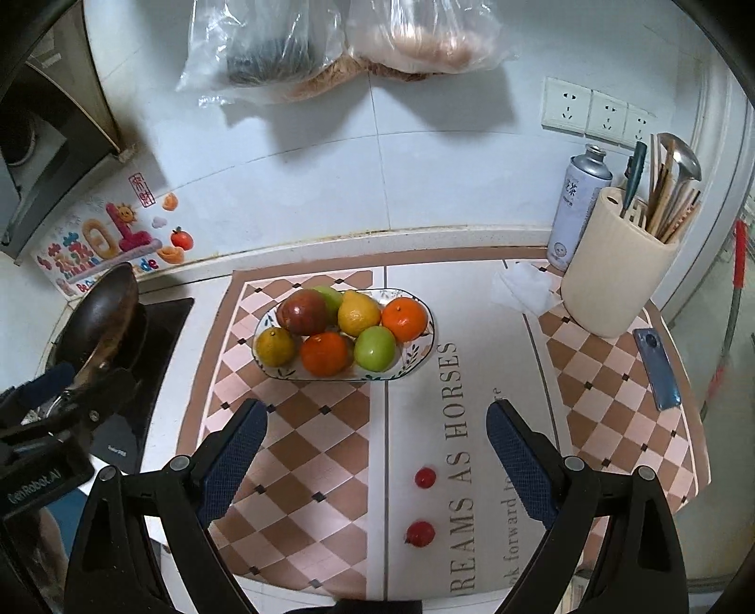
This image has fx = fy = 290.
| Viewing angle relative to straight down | 40° |
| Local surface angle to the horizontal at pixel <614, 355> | 0° |
